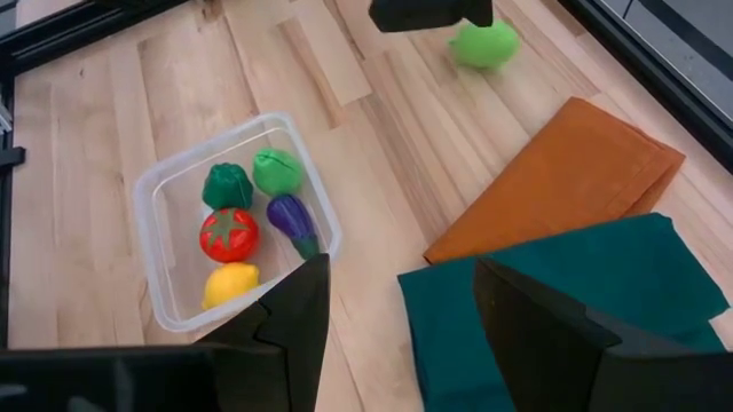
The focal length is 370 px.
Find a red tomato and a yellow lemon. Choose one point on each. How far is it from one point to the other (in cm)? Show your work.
Red tomato: at (230, 230), depth: about 34.3 cm
Yellow lemon: at (233, 279), depth: about 33.2 cm
Gap in the image plane: about 4.4 cm
Depth gap = 34.3 - 33.2 = 1.1 cm
Straight-line distance = sqrt(gap in the image plane^2 + depth gap^2) = sqrt(4.4^2 + 1.1^2) = 4.5 cm
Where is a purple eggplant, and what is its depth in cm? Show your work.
Pixel: (289, 216)
Edges: (285, 235), (308, 214)
Size in the image = sqrt((308 - 285)^2 + (235 - 214)^2) = 31 px
Physical size: about 2.9 cm
Distance from the camera = focal length * physical size / size in the image = 370 * 2.9 / 31 = 34.6 cm
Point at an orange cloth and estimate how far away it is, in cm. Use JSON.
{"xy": [589, 175], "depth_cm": 34.8}
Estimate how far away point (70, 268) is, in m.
0.41
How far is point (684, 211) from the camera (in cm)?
33.4
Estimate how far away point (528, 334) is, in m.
0.08
